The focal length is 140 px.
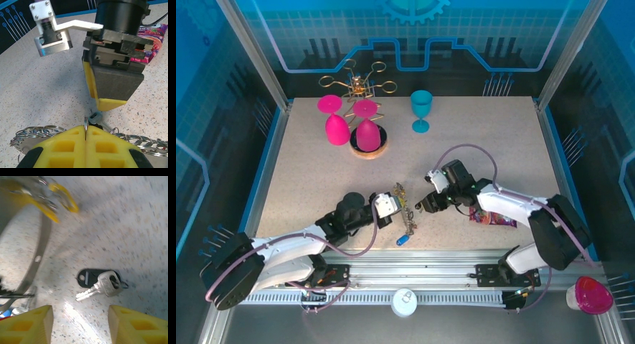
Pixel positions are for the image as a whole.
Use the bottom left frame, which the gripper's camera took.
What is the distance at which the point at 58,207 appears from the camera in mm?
187

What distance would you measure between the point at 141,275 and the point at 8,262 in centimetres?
18.2

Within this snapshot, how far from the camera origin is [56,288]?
0.548ft

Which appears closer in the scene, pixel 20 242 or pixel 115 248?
pixel 115 248

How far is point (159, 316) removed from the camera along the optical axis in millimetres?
127

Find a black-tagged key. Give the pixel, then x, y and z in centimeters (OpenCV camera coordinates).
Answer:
(101, 282), at (1.8, 2.5, 15.0)

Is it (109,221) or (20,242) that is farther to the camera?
(20,242)

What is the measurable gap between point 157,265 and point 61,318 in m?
0.12

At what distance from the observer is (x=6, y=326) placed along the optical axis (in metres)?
0.06

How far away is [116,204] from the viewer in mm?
160

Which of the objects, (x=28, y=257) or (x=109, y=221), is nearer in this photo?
(x=109, y=221)

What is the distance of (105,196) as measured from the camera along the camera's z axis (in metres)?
0.17

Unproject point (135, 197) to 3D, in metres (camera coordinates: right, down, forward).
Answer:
(0.057, -0.069, 0.153)

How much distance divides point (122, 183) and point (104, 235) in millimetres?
64

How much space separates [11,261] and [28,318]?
0.15 meters

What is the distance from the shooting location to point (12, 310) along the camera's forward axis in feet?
0.60

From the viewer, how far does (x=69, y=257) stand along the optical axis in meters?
0.17

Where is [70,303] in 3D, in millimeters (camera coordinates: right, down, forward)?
(-16, 51, 158)
